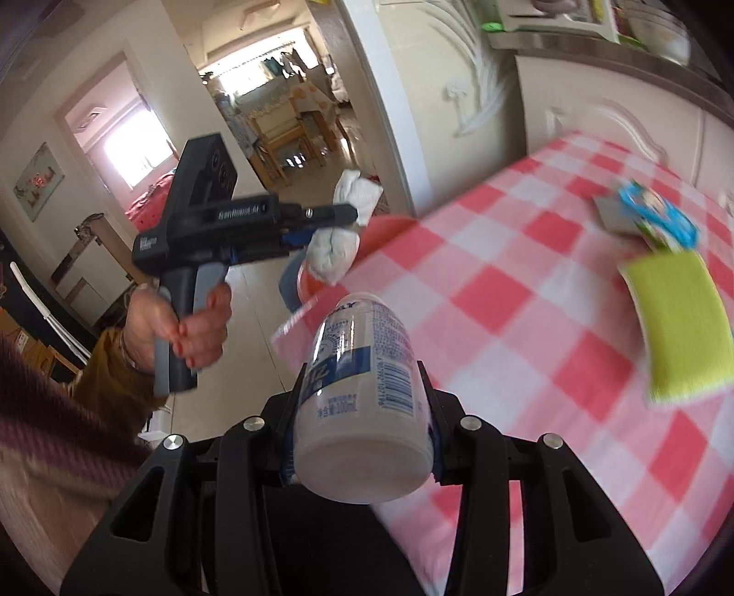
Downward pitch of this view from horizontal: 45°
